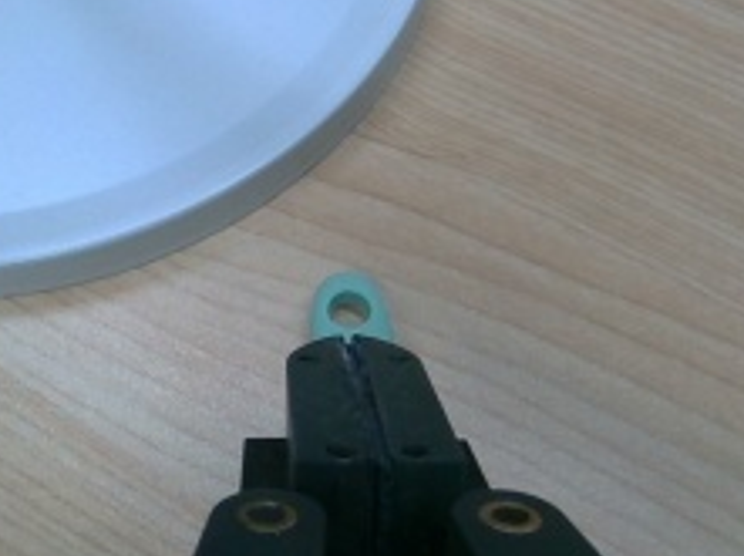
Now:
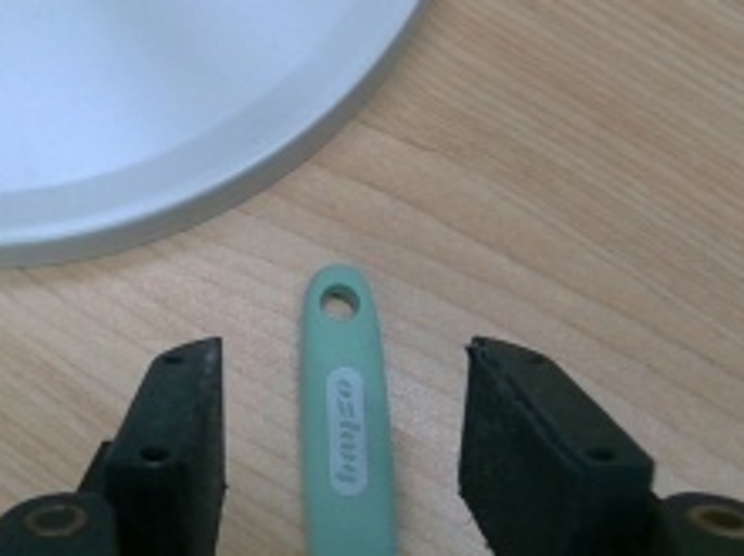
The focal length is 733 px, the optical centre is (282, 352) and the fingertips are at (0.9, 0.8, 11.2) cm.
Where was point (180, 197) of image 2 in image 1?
[175, 210]
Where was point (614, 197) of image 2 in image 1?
[629, 193]
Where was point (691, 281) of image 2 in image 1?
[723, 272]
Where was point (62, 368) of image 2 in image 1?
[53, 399]
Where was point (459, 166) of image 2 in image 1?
[464, 173]
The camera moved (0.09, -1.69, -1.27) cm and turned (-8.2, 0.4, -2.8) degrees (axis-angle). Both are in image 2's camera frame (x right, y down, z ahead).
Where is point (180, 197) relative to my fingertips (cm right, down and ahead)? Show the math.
Same point in image 1: (175, 210)
Lens distortion: small
Without the rotation = (175, 210) rotated by (8.2, -0.4, 2.8) degrees = (175, 92)
Shift in y = 92 - 197 = -105 px
Pixels from centre = 92 - 352 = -260 px
Depth = (focal length * move down - pixels from centre * move ahead) / shift = (733 * (-1.69) - (-260) * (-1.27)) / (-105) = (-1238.77 - 330.2) / (-105) = -1568.97 / (-105) = 14.9 cm
Right of the camera = (x - centre x) * depth / focal length = (180 - 282) * 14.9 / 733 = -2.1 cm
Down from the camera = (y - centre y) * depth / focal length = (197 - 352) * 14.9 / 733 = -3.2 cm
Offset = (right, down, depth) - fingertips = (-2.1, -3.2, 14.9) - (0.9, 0.8, 11.2) = (-3.0, -4.0, 3.7) cm
Between the fingers? no
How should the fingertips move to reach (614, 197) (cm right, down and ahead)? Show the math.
Same point in image 1: (629, 193)
Lens distortion: small
Without the rotation = (629, 193) rotated by (8.2, -0.4, 2.8) degrees = (647, 98)
Shift in y = 98 - 197 = -99 px
Pixels from centre = 98 - 352 = -254 px
Depth = (focal length * move down - pixels from centre * move ahead) / shift = (733 * (-1.69) - (-254) * (-1.27)) / (-99) = (-1238.77 - 322.58) / (-99) = -1561.35 / (-99) = 15.8 cm
Right of the camera = (x - centre x) * depth / focal length = (614 - 282) * 15.8 / 733 = 7.2 cm
Down from the camera = (y - centre y) * depth / focal length = (197 - 352) * 15.8 / 733 = -3.3 cm
Offset = (right, down, depth) - fingertips = (7.2, -3.3, 15.8) - (0.9, 0.8, 11.2) = (6.3, -4.1, 4.6) cm
Between the fingers? no
